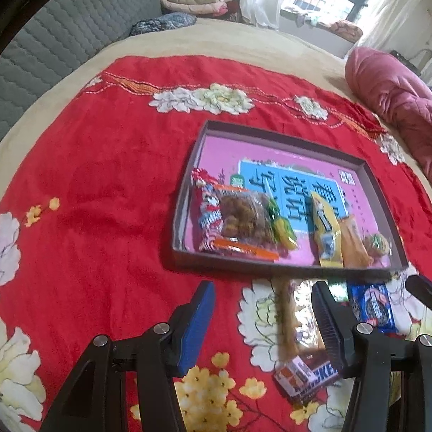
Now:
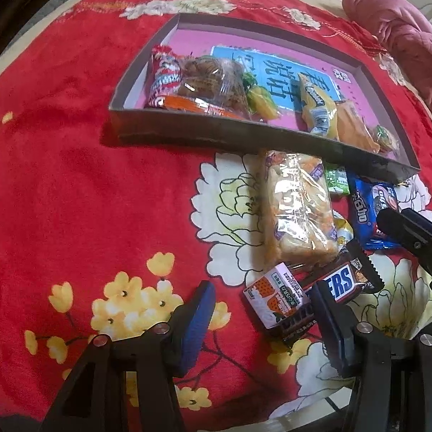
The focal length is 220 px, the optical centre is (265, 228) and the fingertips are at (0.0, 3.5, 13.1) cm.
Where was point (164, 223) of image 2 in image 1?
[220, 333]
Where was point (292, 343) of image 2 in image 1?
[306, 404]
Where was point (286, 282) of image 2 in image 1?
[299, 368]
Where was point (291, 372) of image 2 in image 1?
[304, 423]
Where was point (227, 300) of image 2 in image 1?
[263, 380]
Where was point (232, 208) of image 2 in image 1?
[265, 321]
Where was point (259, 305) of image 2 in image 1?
[284, 382]
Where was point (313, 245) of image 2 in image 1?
[319, 346]
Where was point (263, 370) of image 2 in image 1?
[286, 422]
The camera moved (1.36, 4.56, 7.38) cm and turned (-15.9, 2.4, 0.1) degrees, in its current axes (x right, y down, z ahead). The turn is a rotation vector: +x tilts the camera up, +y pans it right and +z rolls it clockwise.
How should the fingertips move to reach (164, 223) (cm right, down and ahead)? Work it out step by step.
Match in image 1: (220, 333)
Lens distortion: noticeable, but triangulation still works here
Corrected for the turn = (220, 333) rotated by (15.9, -2.4, -0.1) degrees = (215, 266)
Disparity in x = 215 - 164 = 51 px
Pixels from centre = 215 - 265 = -50 px
Depth = (focal length × move right - pixels from centre × move ahead) / disparity = (220 × 1.36 - (-50) × 7.38) / 51 = (299.2 - (-369)) / 51 = 668.2 / 51 = 13.1 cm
Right of the camera ≈ -6.5 cm
Down from the camera ≈ -0.4 cm
From the fingertips = (right, down, depth) - fingertips = (-6.5, -0.4, 13.1) - (0.0, 3.5, 13.1) = (-6.5, -3.9, 0.0) cm
Would the fingertips close on that exact spot? no
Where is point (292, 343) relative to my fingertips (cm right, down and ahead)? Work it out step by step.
Match in image 1: (306, 404)
Lens distortion: too large to triangulate
Depth ≈ 12.0 cm
Right of the camera ≈ 1.6 cm
Down from the camera ≈ 7.0 cm
From the fingertips = (right, down, depth) - fingertips = (1.6, 7.0, 12.0) - (0.0, 3.5, 13.1) = (1.6, 3.5, -1.1) cm
Would the fingertips close on that exact spot? no
